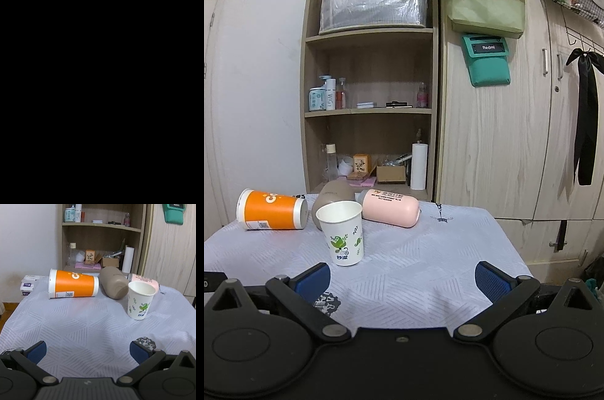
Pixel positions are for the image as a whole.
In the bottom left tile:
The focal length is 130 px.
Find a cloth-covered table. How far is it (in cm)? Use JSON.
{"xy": [85, 329], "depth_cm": 28.1}
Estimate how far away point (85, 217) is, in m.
0.80
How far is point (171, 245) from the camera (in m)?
0.59
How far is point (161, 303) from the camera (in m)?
0.39
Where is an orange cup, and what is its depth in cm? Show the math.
Location: (72, 284)
Endpoints: (48, 283), (98, 288)
Size in pixels = sqrt((98 - 48)^2 + (288 - 283)^2) = 50 px
Actual size: about 14.1 cm
Distance = focal length * actual size / size in pixels = 130 * 14.1 / 50 = 36.7 cm
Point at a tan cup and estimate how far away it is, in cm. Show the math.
Location: (114, 282)
Endpoints: (104, 290), (123, 274)
Size in pixels = sqrt((123 - 104)^2 + (290 - 274)^2) = 25 px
Actual size: about 7.4 cm
Distance = focal length * actual size / size in pixels = 130 * 7.4 / 25 = 38.5 cm
